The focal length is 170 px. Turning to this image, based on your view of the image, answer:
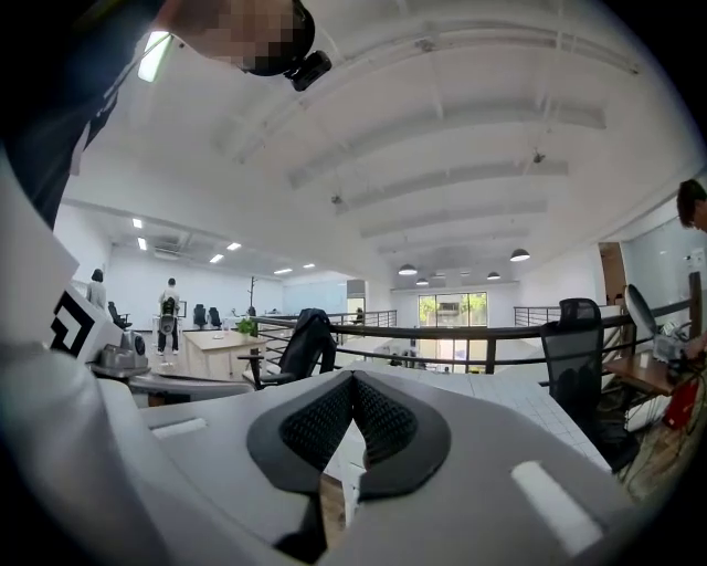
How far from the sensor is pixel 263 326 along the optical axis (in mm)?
2359

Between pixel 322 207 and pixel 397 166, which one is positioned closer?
pixel 397 166

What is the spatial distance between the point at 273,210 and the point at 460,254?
5.634 m

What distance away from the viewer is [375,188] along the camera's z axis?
10.271ft

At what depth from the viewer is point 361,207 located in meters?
3.528

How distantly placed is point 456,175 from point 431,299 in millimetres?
4579

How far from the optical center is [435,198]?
3180 mm

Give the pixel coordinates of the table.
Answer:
(518, 398)

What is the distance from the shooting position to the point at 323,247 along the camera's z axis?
3.772 metres

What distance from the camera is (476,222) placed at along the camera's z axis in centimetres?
361.5

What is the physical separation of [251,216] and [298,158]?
1.203m

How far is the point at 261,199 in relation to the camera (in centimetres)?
244.5

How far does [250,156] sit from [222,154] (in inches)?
17.15

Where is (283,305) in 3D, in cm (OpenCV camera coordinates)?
(-282.7, 73.8, 641.9)

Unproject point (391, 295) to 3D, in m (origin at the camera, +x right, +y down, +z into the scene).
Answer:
(1.565, 0.345, 6.751)

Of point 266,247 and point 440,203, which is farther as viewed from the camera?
point 440,203

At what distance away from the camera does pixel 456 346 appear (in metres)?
5.747

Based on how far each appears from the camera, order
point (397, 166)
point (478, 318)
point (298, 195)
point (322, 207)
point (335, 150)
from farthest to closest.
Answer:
point (478, 318) → point (322, 207) → point (298, 195) → point (397, 166) → point (335, 150)
